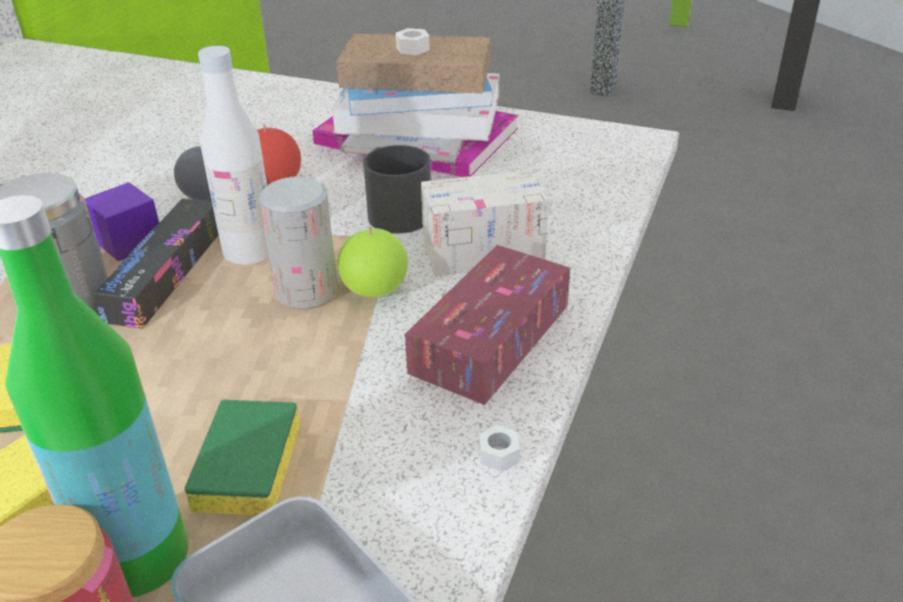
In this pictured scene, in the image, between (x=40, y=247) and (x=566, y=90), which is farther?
(x=566, y=90)

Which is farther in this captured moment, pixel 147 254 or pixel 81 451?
pixel 147 254

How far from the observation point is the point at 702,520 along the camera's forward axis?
5.413 feet

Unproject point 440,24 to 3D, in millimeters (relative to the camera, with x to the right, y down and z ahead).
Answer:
(-47, -1194, 3830)

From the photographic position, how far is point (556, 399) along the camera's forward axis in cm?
79.8

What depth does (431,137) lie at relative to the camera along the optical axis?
3.796 ft

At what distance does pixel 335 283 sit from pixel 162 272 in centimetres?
17.8

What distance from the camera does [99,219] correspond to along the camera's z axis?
3.187ft

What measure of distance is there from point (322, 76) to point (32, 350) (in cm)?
301.5

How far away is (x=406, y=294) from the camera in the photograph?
36.63 inches

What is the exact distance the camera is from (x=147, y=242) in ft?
3.110

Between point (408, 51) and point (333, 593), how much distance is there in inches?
28.93

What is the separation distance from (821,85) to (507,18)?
1357 millimetres

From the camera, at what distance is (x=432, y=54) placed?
114.5 cm

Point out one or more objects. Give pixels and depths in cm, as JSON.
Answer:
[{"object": "box", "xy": [483, 218], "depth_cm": 92.5}, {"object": "sponge", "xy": [244, 457], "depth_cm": 70.8}]

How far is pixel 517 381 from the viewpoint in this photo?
818 millimetres

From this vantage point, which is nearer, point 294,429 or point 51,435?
point 51,435

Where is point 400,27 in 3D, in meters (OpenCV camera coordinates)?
(-0.220, -1.175, 3.809)
